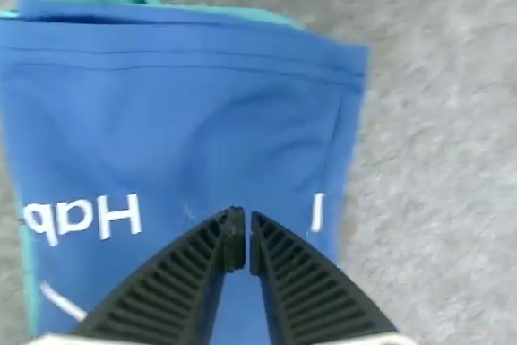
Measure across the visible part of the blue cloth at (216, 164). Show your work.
Actual span ~ 16.9 cm
Edge pixels: (7, 151), (344, 173)
Span in pixels = sqrt((344 - 7)**2 + (173 - 151)**2) = 338 px
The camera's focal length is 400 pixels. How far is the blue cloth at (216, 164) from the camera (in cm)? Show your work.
Distance from the camera = focal length * actual span / span in pixels = 400 * 16.9 / 338 = 20.0 cm
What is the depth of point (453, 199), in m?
0.26
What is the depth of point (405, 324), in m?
0.27
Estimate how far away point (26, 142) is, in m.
0.17
